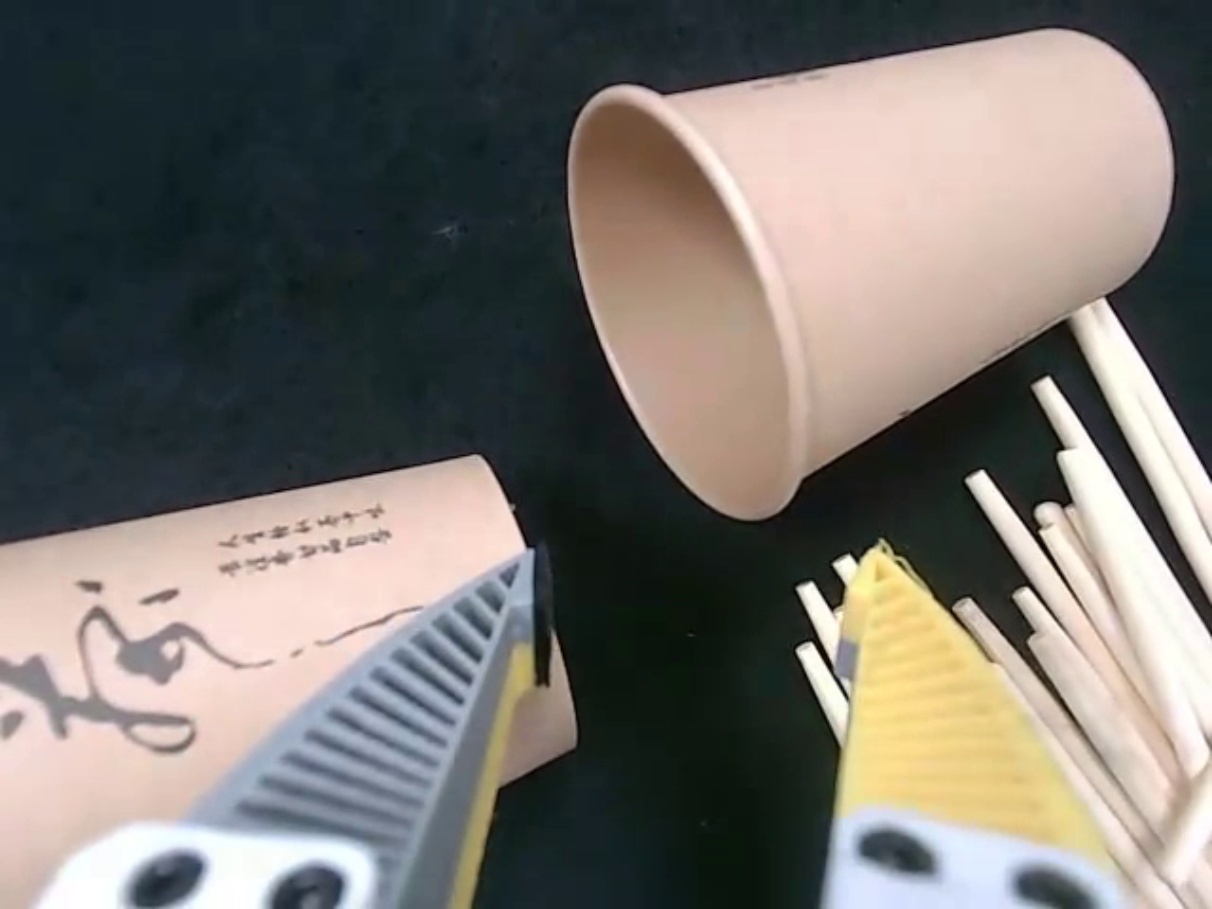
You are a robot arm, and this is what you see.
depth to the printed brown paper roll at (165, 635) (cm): 10.7
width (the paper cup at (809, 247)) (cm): 5.4
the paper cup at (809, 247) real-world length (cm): 9.9
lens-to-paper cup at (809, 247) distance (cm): 11.0
